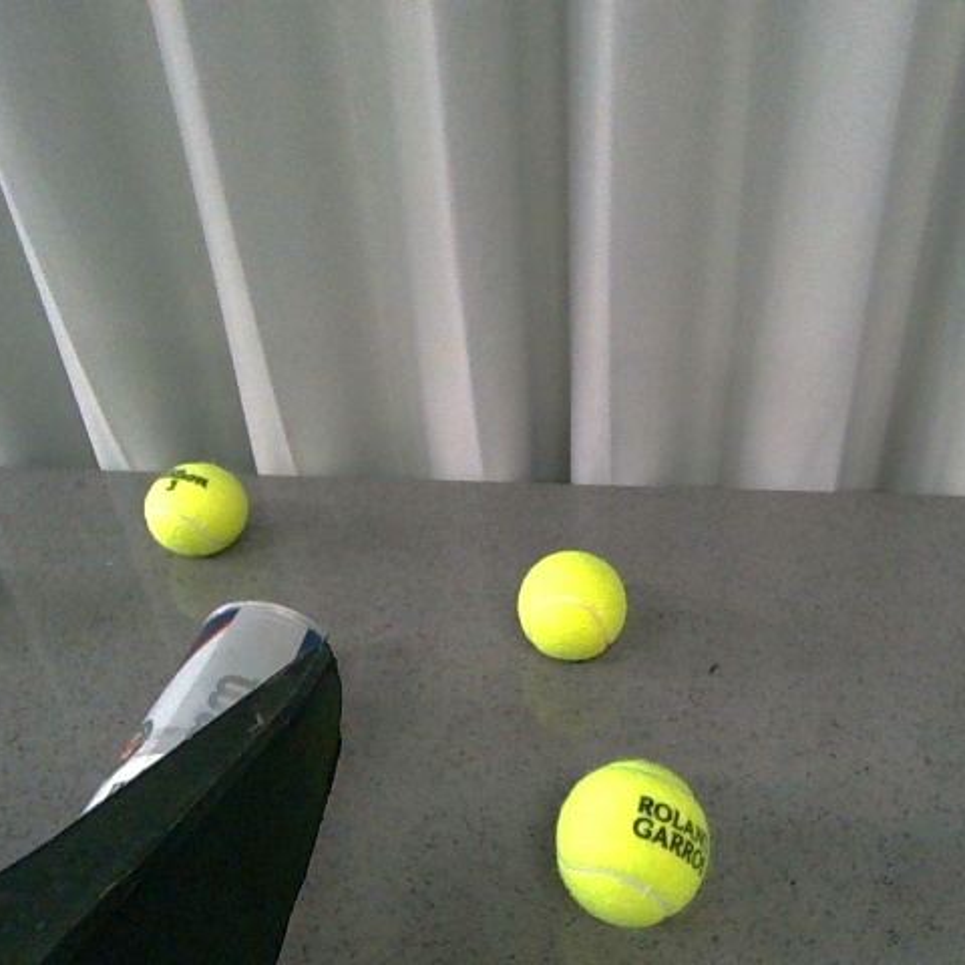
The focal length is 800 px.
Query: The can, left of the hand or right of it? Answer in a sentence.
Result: Compared with the jaws, the can is off to the left.
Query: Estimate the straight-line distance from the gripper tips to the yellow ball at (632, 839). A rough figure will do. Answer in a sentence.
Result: The gap from the gripper tips to the yellow ball at (632, 839) is around 10in.
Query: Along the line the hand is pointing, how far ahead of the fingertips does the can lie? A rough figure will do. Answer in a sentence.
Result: The forward distance from the fingertips along the gripper's axis to the can is 9in.
